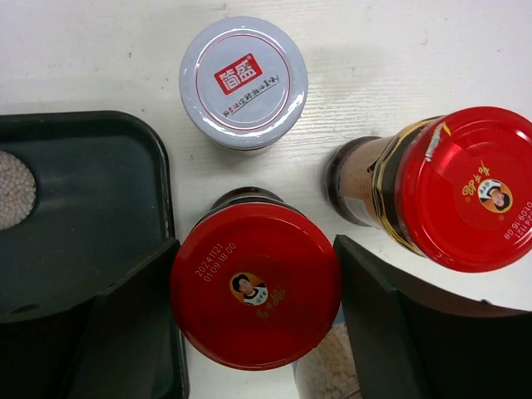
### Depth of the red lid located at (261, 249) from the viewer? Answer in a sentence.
Relative to the camera, the red lid located at (261, 249) sits at a depth of 120 mm.

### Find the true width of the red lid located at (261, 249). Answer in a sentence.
The estimated width of the red lid located at (261, 249) is 64 mm.

